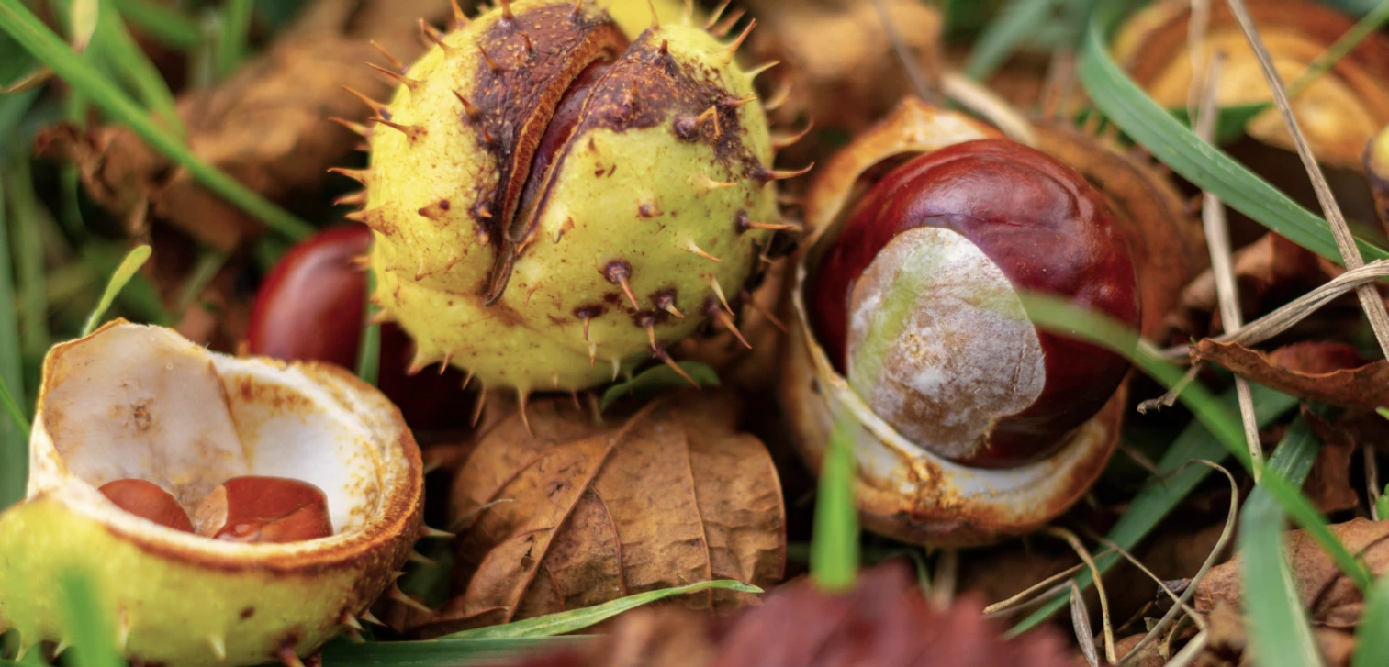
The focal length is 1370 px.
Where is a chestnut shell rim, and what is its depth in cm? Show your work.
Location: (240, 553)
Edges: (29, 482), (421, 498)
Size in the image = √((421 - 29)² + (498 - 482)²) = 392 px
Actual size ≈ 4.0 cm
Distance = focal length · actual size / size in the image = 1370 · 4.0 / 392 = 14.0 cm
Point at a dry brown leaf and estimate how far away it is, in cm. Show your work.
Location: (612, 509)
Edges: (460, 537), (777, 482)
Size in the image = √((777 - 460)² + (537 - 482)²) = 322 px
Actual size ≈ 3.9 cm
Distance = focal length · actual size / size in the image = 1370 · 3.9 / 322 = 16.6 cm
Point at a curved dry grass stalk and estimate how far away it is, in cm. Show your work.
Location: (1226, 265)
Edges: (1209, 7), (1254, 477)
Size in the image = √((1254 - 1209)² + (477 - 7)²) = 472 px
Actual size ≈ 6.1 cm
Distance = focal length · actual size / size in the image = 1370 · 6.1 / 472 = 17.7 cm
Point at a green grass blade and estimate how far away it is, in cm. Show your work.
Location: (1202, 411)
Edges: (1026, 294), (1369, 583)
Size in the image = √((1369 - 1026)² + (583 - 294)²) = 449 px
Actual size ≈ 4.3 cm
Distance = focal length · actual size / size in the image = 1370 · 4.3 / 449 = 13.1 cm
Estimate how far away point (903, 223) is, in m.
0.159
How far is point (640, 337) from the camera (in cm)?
15.9
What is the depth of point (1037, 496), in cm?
16.8
